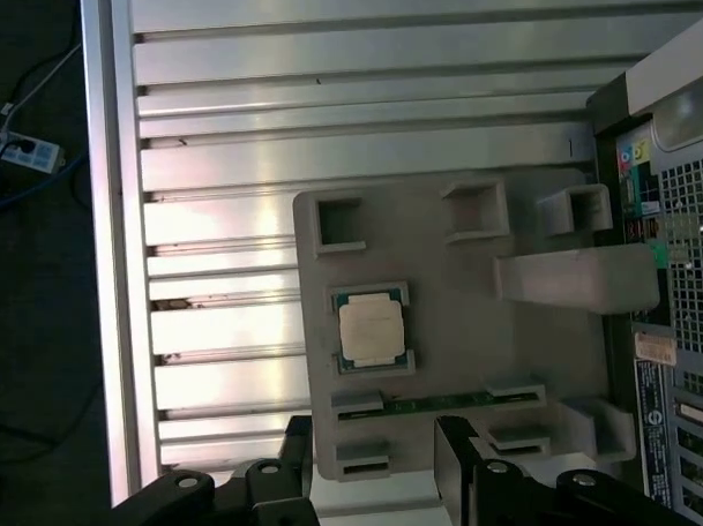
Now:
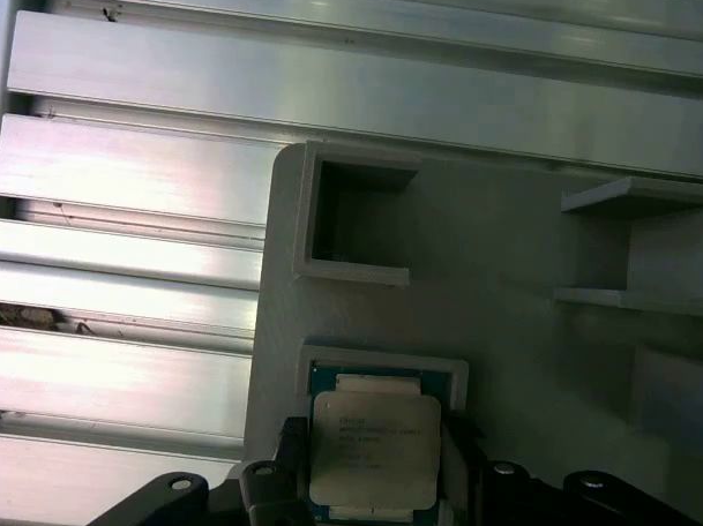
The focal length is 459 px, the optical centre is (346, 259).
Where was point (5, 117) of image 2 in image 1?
[144, 205]
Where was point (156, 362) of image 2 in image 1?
[246, 315]
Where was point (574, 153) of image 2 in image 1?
[441, 164]
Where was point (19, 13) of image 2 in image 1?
[141, 152]
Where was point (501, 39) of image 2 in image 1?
[391, 111]
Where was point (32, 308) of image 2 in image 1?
[175, 300]
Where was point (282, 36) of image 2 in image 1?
[276, 133]
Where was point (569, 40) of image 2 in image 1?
[428, 105]
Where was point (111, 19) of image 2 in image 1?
[185, 141]
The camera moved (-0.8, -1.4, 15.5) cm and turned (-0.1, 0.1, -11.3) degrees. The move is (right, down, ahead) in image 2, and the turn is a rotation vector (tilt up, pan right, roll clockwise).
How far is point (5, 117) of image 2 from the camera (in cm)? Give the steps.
Match in image 1: (144, 205)
Lens distortion: small
Without the rotation = (144, 205) rotated by (0.1, -0.1, 11.3) degrees = (158, 165)
Parallax in x = 158 - 5 = 153 px
Pixels from centre = 158 - 346 = -188 px
Depth = (focal length * move right - pixels from centre * move ahead) / parallax = (459 * (-0.8) - (-188) * 15.5) / 153 = (-367.2 - (-2914)) / 153 = 2546.8 / 153 = 16.6 cm
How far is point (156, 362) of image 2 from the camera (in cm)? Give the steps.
Match in image 1: (246, 315)
Lens distortion: small
Without the rotation = (246, 315) rotated by (0.1, -0.1, 11.3) degrees = (236, 293)
Parallax in x = 236 - 156 = 80 px
Pixels from centre = 236 - 346 = -110 px
Depth = (focal length * move right - pixels from centre * move ahead) / parallax = (459 * (-0.8) - (-110) * 15.5) / 80 = (-367.2 - (-1705)) / 80 = 1337.8 / 80 = 16.7 cm
